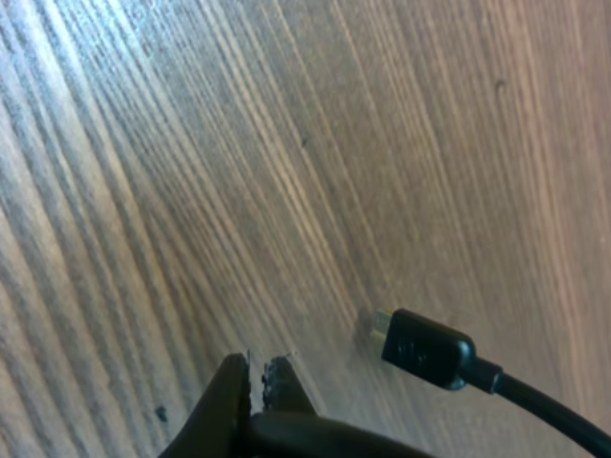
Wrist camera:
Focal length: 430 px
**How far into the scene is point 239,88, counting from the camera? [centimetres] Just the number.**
11.6

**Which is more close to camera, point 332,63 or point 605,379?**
point 332,63

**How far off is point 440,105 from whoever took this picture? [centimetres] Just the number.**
14.3

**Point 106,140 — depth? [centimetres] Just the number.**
10.4

